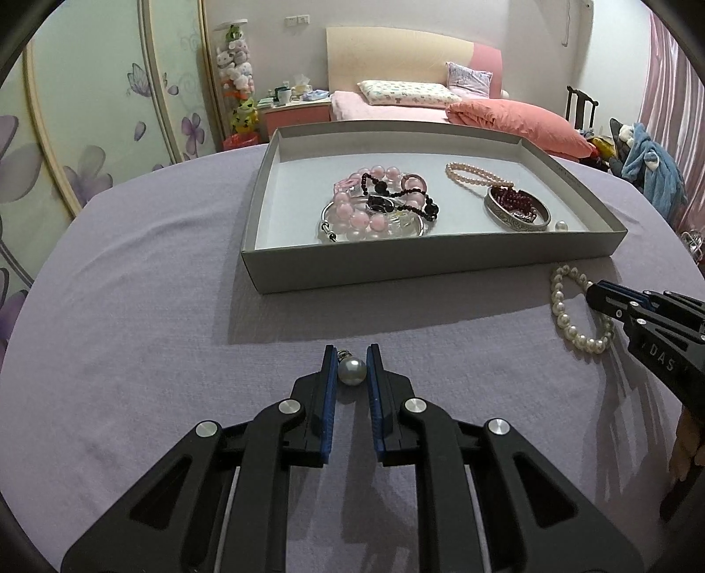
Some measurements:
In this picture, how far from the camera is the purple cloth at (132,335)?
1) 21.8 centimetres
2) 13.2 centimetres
2
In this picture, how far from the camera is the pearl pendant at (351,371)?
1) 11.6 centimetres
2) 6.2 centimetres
1
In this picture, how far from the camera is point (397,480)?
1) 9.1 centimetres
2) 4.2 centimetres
1
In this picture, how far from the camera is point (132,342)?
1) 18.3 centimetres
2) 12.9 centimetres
2
